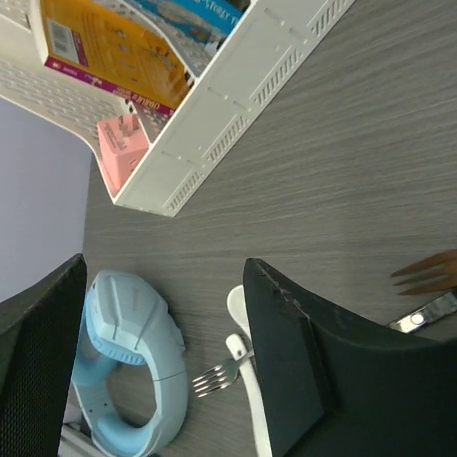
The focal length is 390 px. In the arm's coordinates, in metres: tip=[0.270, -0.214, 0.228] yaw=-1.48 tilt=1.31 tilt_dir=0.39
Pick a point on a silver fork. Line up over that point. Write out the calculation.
Silver fork: at (221, 376)
Spot straight below the gripper: (387, 300)
Offset right in the image ~ -0.171 m
Offset up in the image ~ -0.062 m
Image right, in the arm's axes = (cos(yaw), sin(yaw)) = (cos(-1.48), sin(-1.48)) = (0.091, -0.996)
Image up, in the arm's axes = (-sin(yaw), cos(yaw)) = (0.996, 0.091)
Move = offset right * image right + offset up * image up = -0.171 * (0.091, -0.996) + (-0.062) * (0.996, 0.091) = (-0.077, 0.165) m
Target = tip + move = (0.270, -0.214) + (-0.077, 0.165) = (0.193, -0.049) m
Distance to move = sqrt((-0.077)**2 + 0.165**2) = 0.182 m
Lined up before moving (within 0.02 m)? 0.182 >= 0.02, so no
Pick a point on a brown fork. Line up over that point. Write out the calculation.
Brown fork: at (448, 269)
Spot straight below the gripper: (387, 300)
Offset right in the image ~ 0.044 m
Offset up in the image ~ 0.016 m
Image right, in the arm's axes = (cos(yaw), sin(yaw)) = (cos(-1.48), sin(-1.48)) = (0.091, -0.996)
Image up, in the arm's axes = (-sin(yaw), cos(yaw)) = (0.996, 0.091)
Move = offset right * image right + offset up * image up = 0.044 * (0.091, -0.996) + 0.016 * (0.996, 0.091) = (0.020, -0.042) m
Target = tip + move = (0.270, -0.214) + (0.020, -0.042) = (0.290, -0.256) m
Distance to move = sqrt(0.020**2 + (-0.042)**2) = 0.047 m
Lined up before moving (within 0.02 m)? 0.047 >= 0.02, so no
